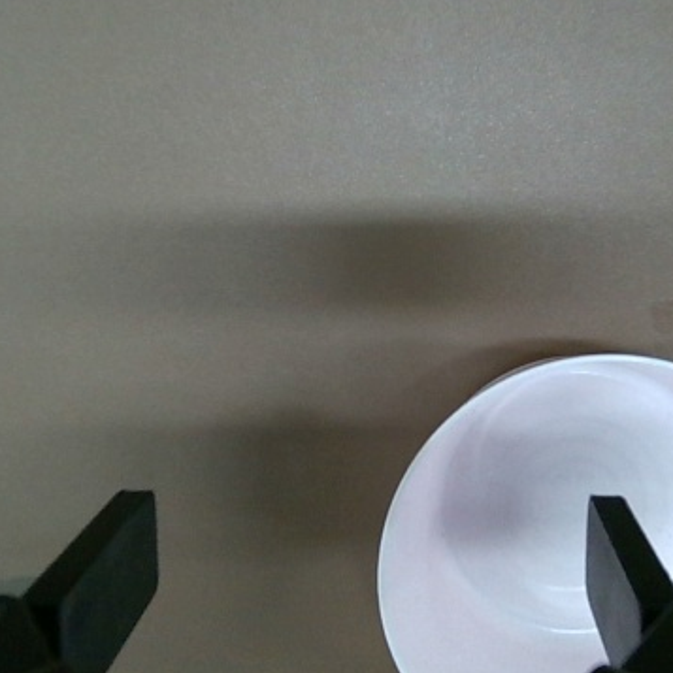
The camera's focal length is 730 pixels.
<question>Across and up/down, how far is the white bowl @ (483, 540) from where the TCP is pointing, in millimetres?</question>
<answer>right by 30 mm, down by 42 mm</answer>
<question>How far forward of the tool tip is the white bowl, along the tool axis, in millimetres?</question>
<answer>66 mm</answer>
